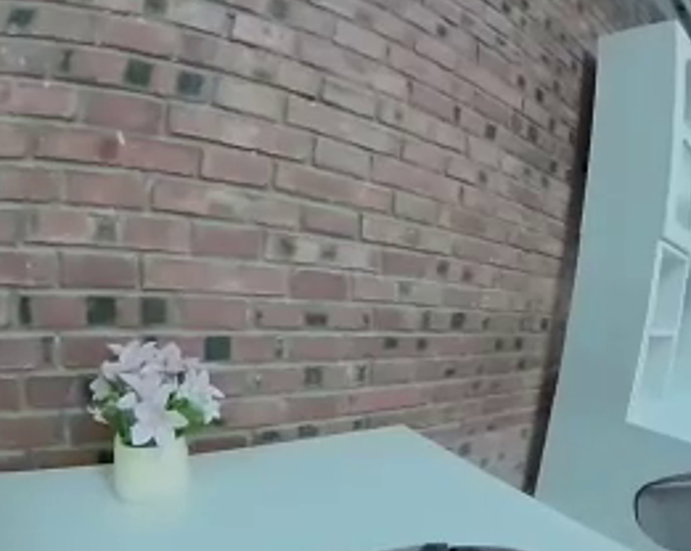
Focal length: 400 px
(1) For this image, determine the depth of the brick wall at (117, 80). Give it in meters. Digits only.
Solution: 0.56
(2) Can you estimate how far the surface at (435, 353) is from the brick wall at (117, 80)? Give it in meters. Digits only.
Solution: 0.77
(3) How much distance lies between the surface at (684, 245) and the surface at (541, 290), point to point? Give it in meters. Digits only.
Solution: 0.45
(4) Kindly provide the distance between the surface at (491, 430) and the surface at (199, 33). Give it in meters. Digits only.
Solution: 1.09
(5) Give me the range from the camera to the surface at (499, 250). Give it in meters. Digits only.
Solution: 0.95
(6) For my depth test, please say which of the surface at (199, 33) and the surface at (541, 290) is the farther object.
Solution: surface at (541, 290)
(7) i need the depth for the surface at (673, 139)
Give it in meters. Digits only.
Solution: 0.83
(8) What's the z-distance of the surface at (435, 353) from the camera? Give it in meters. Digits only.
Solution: 0.87
